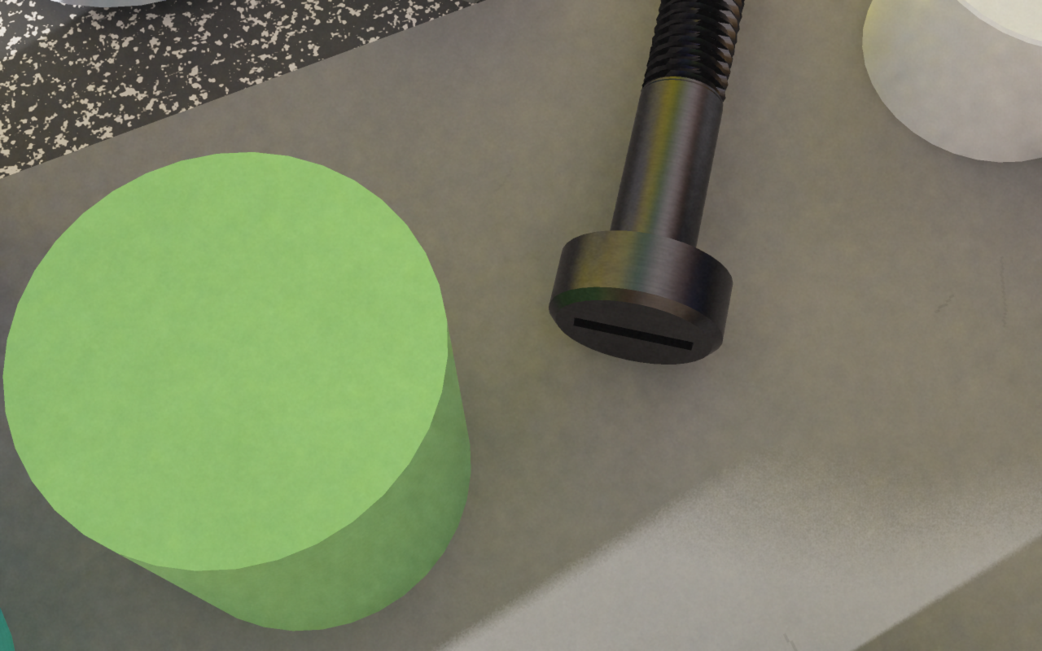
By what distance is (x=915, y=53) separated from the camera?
0.219 m

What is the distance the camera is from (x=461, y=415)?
0.183 meters

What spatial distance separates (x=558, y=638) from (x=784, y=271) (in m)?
0.080

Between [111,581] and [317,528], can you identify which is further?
[111,581]

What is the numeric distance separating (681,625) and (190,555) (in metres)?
0.091

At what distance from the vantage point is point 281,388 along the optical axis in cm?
15.2

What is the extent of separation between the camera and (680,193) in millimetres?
206

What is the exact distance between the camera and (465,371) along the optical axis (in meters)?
0.218

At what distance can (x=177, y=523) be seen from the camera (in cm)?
14.6

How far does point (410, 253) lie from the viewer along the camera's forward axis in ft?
0.520

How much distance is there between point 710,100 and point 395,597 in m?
0.103

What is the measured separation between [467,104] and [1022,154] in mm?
108

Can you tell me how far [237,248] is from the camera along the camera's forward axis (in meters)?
0.159

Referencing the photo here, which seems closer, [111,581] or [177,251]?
[177,251]

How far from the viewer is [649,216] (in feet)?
0.669

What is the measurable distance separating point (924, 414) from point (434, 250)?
0.095 meters

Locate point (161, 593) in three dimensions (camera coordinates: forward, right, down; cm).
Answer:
(20.4, -6.2, 4.6)

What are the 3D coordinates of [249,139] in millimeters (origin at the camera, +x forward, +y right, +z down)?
(236, -54, -37)

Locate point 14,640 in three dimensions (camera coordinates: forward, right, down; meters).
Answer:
(0.202, -0.086, 0.053)

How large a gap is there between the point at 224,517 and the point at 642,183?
9.7 cm

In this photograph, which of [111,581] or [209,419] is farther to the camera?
[111,581]
